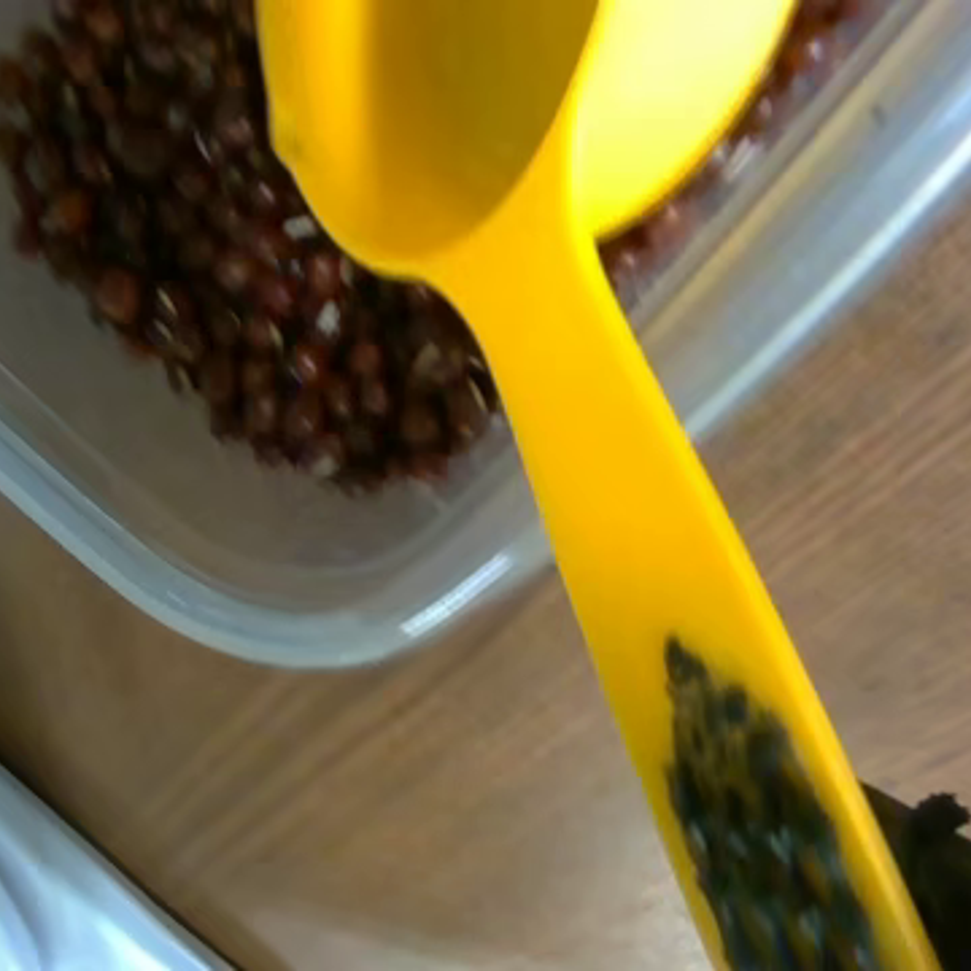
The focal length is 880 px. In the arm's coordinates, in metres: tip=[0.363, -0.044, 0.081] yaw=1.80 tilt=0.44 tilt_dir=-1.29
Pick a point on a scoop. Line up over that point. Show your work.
Scoop: pixel (486, 122)
Where the gripper would land: (578, 482)
Offset right in the image ≈ -0.006 m
Offset up in the image ≈ 0.066 m
Image right, in the arm's axes = (cos(yaw), sin(yaw)) = (cos(1.80), sin(1.80)) = (-0.227, 0.974)
Image up, in the arm's axes = (-sin(yaw), cos(yaw)) = (-0.974, -0.227)
Move = offset right × image right + offset up × image up = -0.006 × (-0.227, 0.974) + 0.066 × (-0.974, -0.227) = (-0.063, -0.021) m
Goal = tip + move = (0.363, -0.044) + (-0.063, -0.021) = (0.300, -0.065) m
Distance to move = √((-0.063)² + (-0.021)²) = 0.066 m
Already lined up (within 0.02 m)? 0.066 ≥ 0.02, so no
